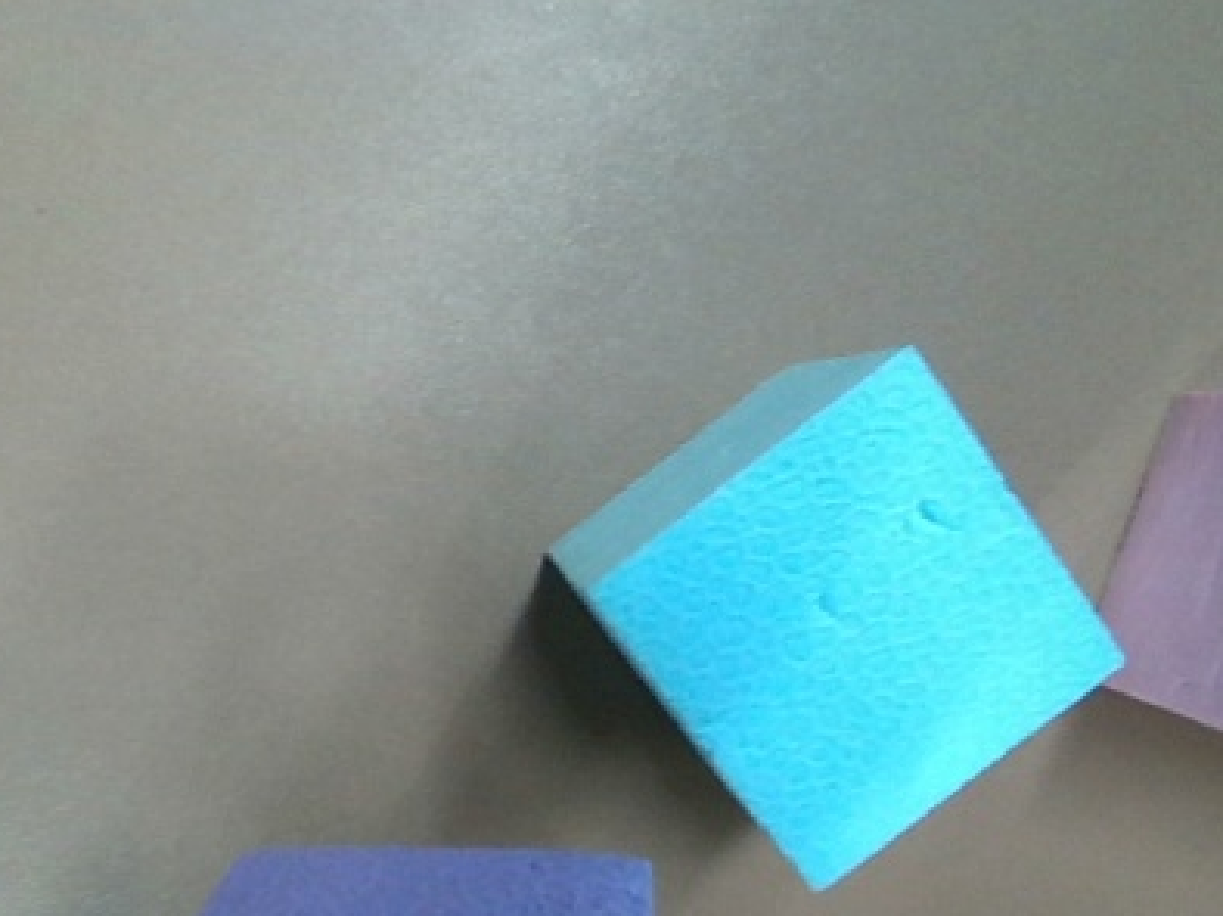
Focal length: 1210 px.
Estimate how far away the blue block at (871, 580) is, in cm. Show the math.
Real span ≈ 5.9 cm
Endpoints: (681, 723), (1003, 481)
Span in pixels = √((1003 − 681)² + (723 − 481)²) = 403 px
Depth = focal length × real span ÷ span in pixels = 1210 × 5.9 ÷ 403 = 17.7 cm
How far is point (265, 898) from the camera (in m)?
0.142
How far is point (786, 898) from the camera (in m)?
0.244
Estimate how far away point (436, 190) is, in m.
0.221
